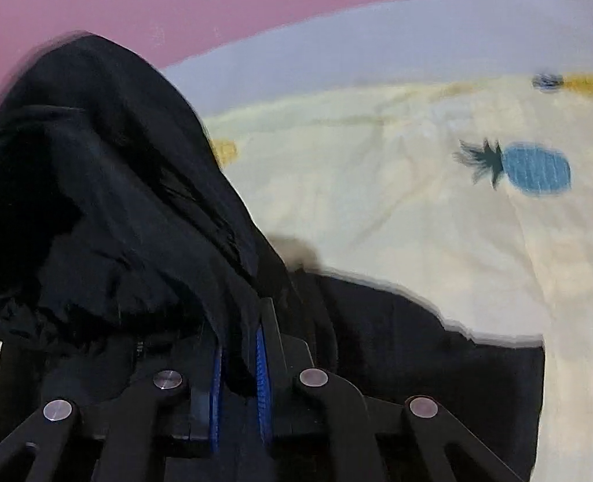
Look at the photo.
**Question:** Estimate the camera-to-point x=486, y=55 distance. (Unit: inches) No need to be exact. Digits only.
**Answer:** 19

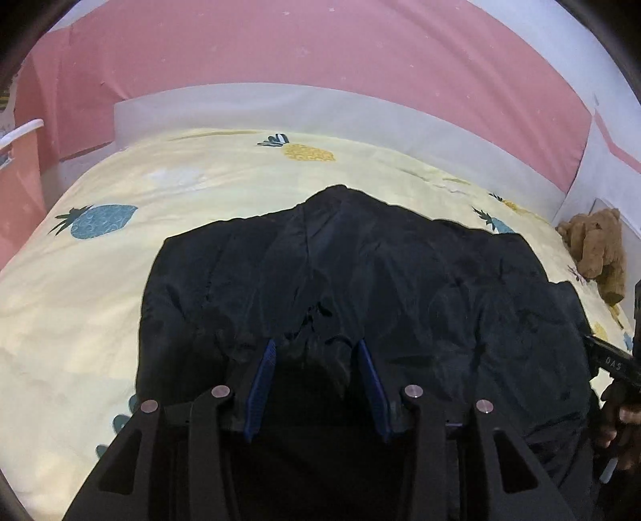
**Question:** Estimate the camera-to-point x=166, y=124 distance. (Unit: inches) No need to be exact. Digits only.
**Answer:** 19

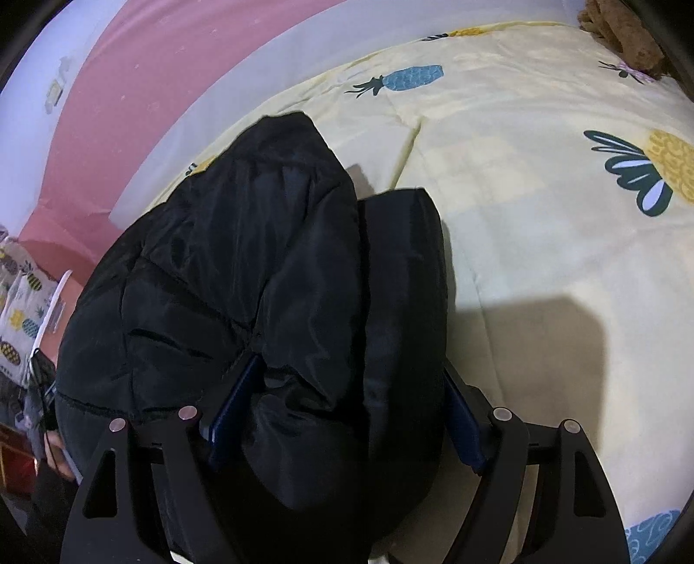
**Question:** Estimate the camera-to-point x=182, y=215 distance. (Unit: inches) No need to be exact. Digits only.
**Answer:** 5

